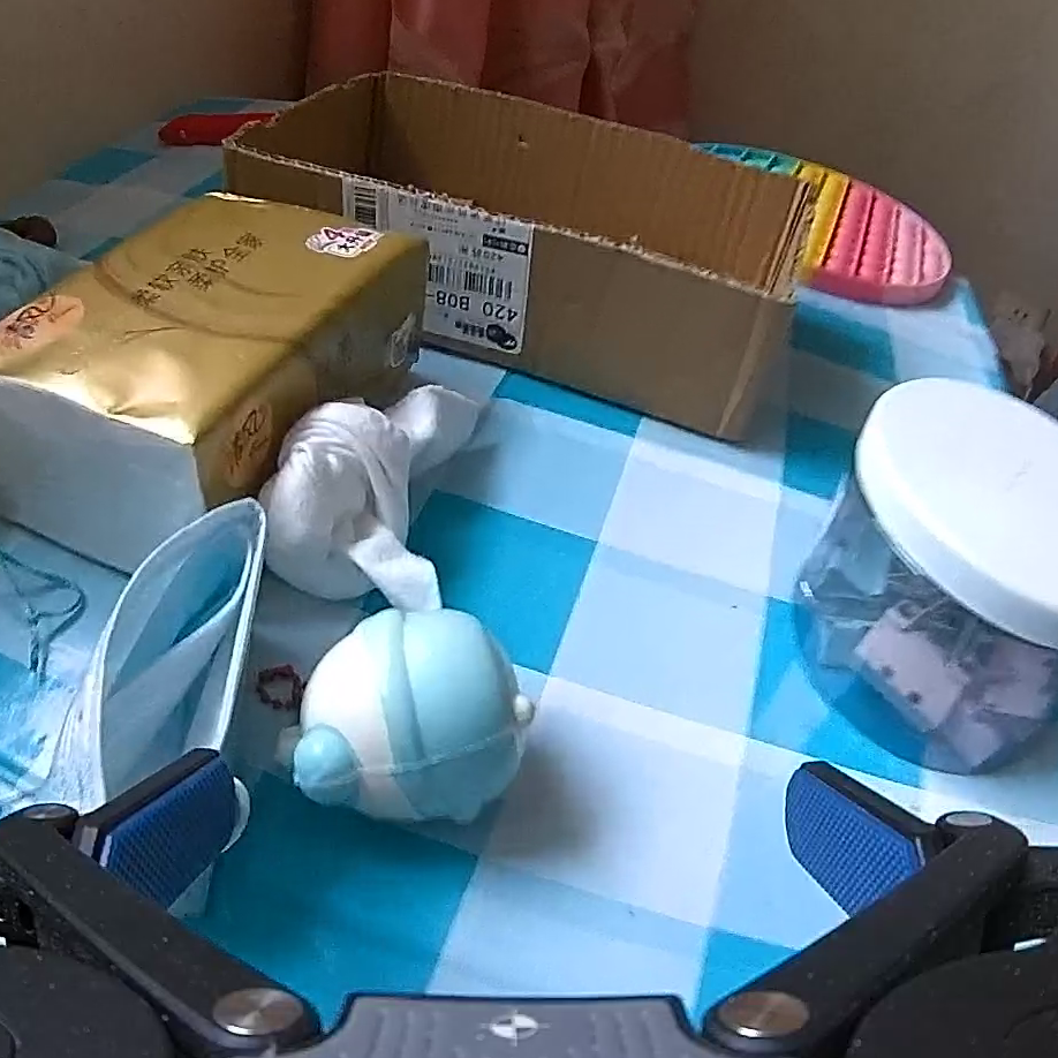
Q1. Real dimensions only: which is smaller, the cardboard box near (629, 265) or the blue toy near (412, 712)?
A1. the blue toy

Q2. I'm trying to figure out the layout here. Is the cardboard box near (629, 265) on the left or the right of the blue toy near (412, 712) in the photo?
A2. right

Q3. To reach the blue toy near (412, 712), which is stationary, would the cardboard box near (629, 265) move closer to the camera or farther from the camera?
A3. closer

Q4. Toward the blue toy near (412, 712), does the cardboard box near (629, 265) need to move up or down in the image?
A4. down

